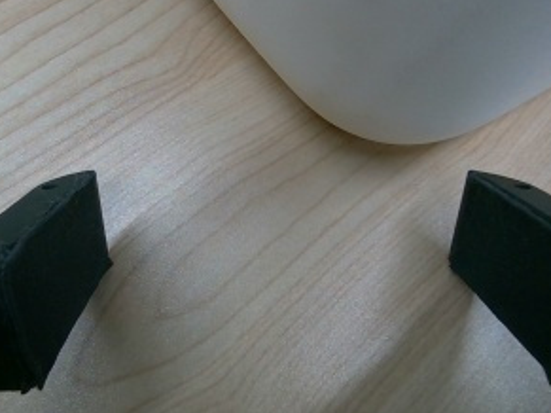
Given the spot at pixel (343, 216) and the spot at pixel (106, 341), the farther one from the lens is the spot at pixel (343, 216).
The camera is separated from the spot at pixel (220, 180) by 5.3 in.
The actual distance between the spot at pixel (220, 180) and the spot at pixel (10, 175) is close to 2.6 in.
The 3D distance between the spot at pixel (550, 277) and the spot at pixel (489, 389) comes to 2.6 in.
The spot at pixel (10, 175) is farther from the camera than the spot at pixel (550, 277) by 1.8 in.
